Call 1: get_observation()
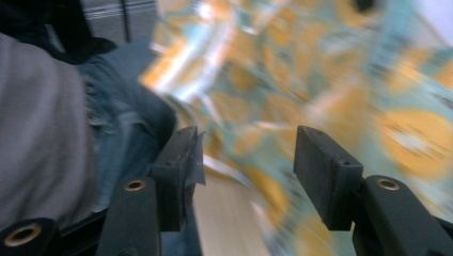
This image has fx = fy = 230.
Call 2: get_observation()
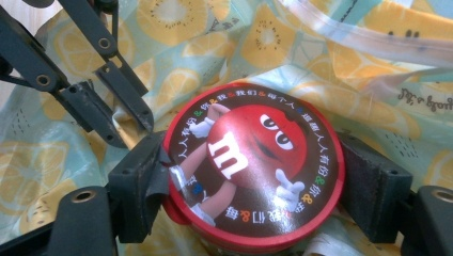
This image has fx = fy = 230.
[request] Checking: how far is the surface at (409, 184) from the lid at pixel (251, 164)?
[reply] 1.8 inches
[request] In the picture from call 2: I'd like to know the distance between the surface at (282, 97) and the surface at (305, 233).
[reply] 2.0 inches
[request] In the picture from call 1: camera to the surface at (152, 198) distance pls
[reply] 2.5 inches
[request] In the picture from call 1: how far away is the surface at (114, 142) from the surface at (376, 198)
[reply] 11.4 inches
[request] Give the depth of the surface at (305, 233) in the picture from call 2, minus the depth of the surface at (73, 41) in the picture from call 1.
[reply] -16.0 inches
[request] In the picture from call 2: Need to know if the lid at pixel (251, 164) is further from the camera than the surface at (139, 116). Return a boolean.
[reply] false
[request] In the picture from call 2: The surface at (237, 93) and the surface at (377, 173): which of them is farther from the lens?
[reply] the surface at (237, 93)
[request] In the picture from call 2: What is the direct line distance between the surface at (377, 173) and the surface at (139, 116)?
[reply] 4.2 inches
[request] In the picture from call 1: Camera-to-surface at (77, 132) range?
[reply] 9.4 inches
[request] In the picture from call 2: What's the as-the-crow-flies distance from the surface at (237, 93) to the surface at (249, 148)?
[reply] 0.9 inches
